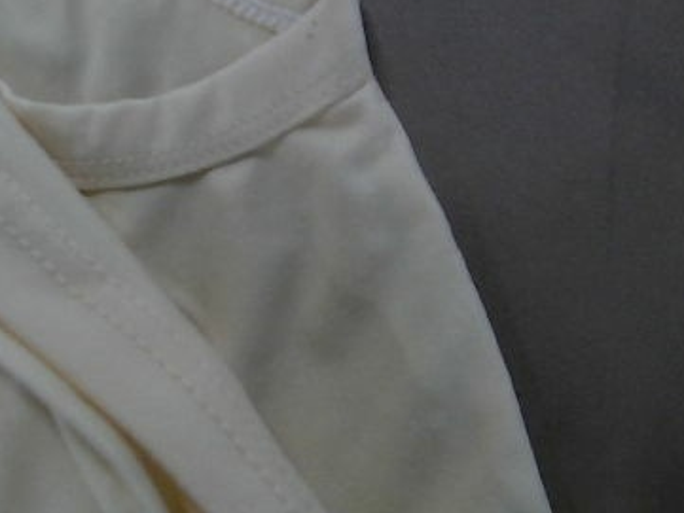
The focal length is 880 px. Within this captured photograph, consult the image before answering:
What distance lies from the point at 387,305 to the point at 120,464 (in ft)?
0.191

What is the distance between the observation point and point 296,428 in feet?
0.554

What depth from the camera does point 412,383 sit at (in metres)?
0.165

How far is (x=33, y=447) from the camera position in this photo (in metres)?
0.177

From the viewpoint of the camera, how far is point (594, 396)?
0.163m

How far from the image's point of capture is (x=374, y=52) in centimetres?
17.2

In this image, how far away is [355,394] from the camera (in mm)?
167

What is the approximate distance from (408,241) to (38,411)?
8.2 cm

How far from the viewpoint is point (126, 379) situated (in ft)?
0.535

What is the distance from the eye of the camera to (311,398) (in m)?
0.169

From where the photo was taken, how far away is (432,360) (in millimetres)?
165

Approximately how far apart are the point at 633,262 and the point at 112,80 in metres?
0.108

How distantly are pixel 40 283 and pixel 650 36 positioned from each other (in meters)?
0.124

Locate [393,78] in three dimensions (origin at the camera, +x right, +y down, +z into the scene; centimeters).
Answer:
(1.0, -3.5, 17.1)

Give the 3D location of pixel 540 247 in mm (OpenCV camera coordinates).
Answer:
(36, -2, 165)

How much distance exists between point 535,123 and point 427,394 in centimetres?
5.4

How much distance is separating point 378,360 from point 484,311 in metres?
0.021

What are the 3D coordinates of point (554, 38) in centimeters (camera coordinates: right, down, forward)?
(4.0, -4.1, 16.6)
